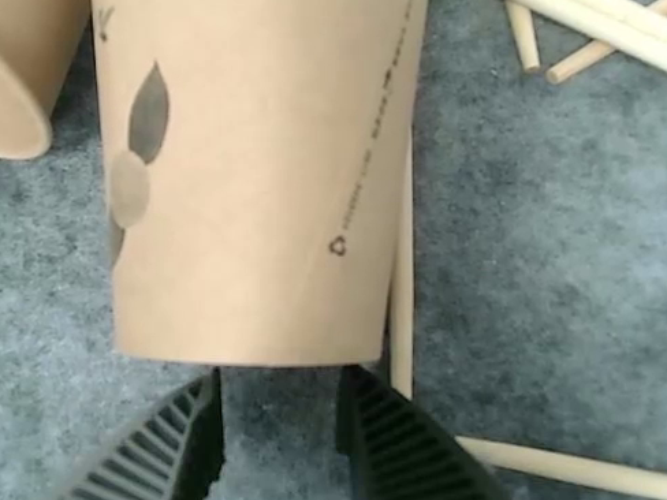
**Of the surface at (387, 174) and the chopstick at (403, 306), which sits deeper in the scene? Use a full sentence.**
Measured from the camera, the farther of the surface at (387, 174) and the chopstick at (403, 306) is the chopstick at (403, 306).

**Find the distance between the surface at (146, 487) and the surface at (275, 73). Answer in centimetres. Use a full sentence.**
The real-world distance between the surface at (146, 487) and the surface at (275, 73) is approximately 6.0 centimeters.

**The surface at (323, 463) vs the surface at (146, 487): is the first one nearer the camera? Return a boolean.**
false

